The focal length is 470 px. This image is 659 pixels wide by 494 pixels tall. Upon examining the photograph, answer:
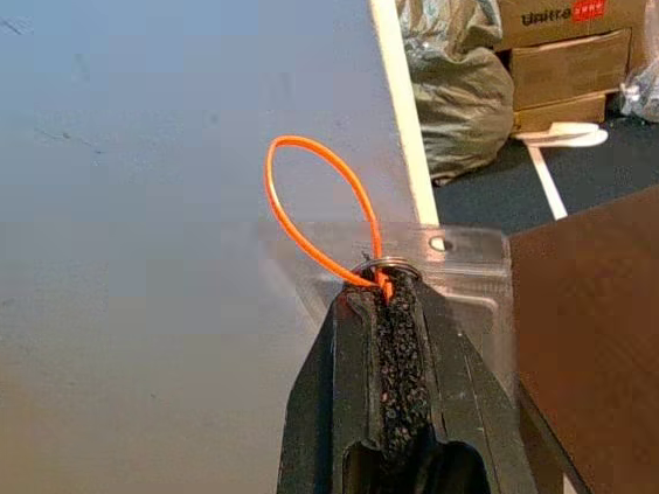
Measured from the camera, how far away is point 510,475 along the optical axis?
0.206 feet

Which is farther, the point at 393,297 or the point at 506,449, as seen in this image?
the point at 393,297

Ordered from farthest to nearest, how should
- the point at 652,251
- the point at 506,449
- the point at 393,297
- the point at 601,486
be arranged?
the point at 652,251 > the point at 601,486 > the point at 393,297 > the point at 506,449

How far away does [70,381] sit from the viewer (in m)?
0.240

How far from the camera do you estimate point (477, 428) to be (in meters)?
0.068

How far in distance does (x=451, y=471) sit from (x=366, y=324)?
0.028m

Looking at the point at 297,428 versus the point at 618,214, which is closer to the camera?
the point at 297,428

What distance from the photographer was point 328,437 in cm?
6.7

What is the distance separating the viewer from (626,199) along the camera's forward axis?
0.254 meters

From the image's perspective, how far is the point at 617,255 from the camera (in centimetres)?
23.1

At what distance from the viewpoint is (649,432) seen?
16.8 centimetres

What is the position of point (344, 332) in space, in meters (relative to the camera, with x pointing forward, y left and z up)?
(0.083, -0.003, -0.015)

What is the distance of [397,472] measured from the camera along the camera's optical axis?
0.069 metres

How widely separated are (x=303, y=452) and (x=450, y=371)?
0.086 feet

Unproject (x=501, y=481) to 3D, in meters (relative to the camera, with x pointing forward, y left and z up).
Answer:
(0.062, -0.022, -0.030)
